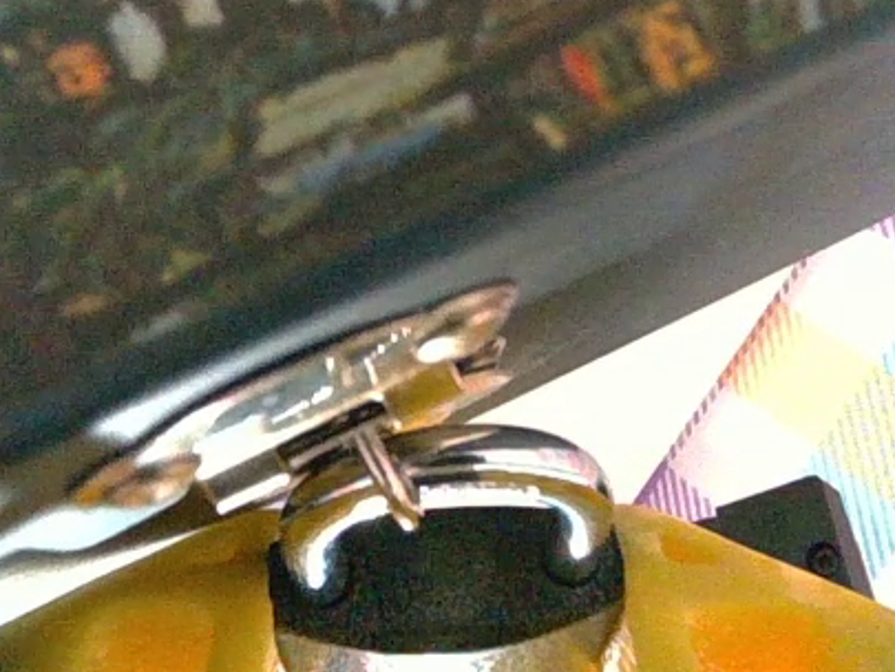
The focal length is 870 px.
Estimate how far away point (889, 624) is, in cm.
6.7
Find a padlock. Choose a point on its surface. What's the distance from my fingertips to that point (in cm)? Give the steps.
Where the fingertips would meet: pixel (450, 563), depth ≈ 9.3 cm
Padlock: pixel (458, 613), depth ≈ 7.2 cm
Forward = object depth - fingertip depth = 7.2 - 9.3 = -2.1 cm
Right of the fingertips ≈ 0.1 cm
Down from the fingertips ≈ -0.4 cm
Total distance = √(forward² + right² + down²) = √((-2.1)² + 0.1² + (-0.4)²) = 2.1 cm
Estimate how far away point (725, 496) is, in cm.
74.1
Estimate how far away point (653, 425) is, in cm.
63.8
